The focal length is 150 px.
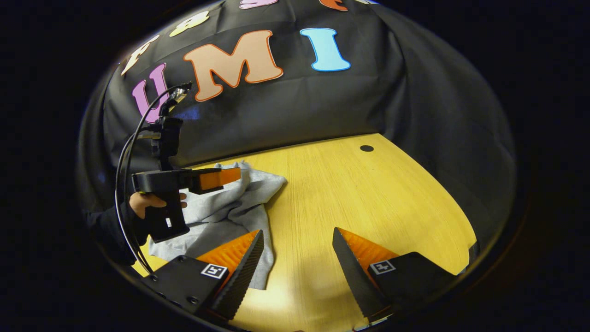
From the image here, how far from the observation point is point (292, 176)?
479mm

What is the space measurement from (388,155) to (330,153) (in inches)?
9.02

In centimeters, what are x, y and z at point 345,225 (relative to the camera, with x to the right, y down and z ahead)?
(10.6, 13.6, 28.5)

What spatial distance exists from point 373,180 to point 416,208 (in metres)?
0.160

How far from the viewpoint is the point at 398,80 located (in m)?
0.486

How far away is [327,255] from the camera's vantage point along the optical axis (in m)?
0.234

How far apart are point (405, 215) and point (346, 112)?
528mm

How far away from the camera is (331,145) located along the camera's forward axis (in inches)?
24.52

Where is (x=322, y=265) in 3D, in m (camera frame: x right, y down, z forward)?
(0.050, 0.200, 0.216)

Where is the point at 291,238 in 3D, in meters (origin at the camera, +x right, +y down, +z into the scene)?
(-0.009, 0.166, 0.283)

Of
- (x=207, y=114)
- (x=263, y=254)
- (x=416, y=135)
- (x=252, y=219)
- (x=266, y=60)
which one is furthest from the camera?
(x=416, y=135)

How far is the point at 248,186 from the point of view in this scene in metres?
0.412

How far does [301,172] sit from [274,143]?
9.93 inches

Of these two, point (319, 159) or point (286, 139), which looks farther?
point (286, 139)

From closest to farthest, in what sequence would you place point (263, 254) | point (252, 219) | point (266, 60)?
point (263, 254) → point (252, 219) → point (266, 60)

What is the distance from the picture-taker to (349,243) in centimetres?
10.5

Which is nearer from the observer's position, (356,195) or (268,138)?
(356,195)

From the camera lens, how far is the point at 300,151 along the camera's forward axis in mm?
622

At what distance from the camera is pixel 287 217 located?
336 mm

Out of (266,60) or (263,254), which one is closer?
(263,254)

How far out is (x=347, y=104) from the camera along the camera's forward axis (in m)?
0.567

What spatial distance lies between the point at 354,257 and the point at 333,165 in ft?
1.395

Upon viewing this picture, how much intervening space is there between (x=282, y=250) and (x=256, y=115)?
0.551 meters
